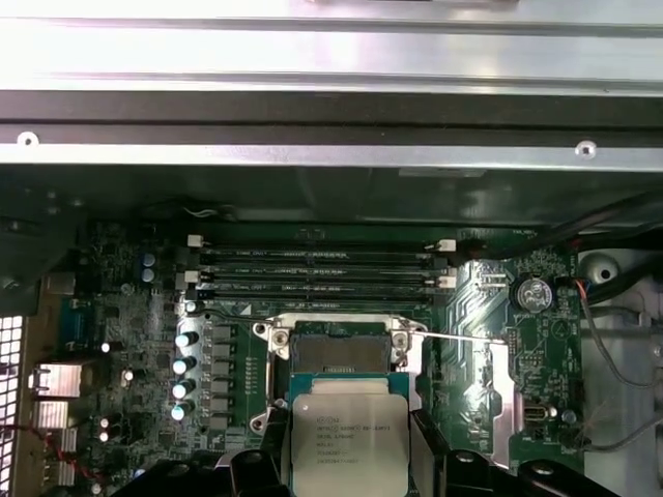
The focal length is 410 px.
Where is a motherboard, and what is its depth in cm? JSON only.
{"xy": [178, 304], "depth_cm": 24.4}
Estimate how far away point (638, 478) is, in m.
0.247
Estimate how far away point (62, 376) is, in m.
0.213
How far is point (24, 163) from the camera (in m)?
0.102
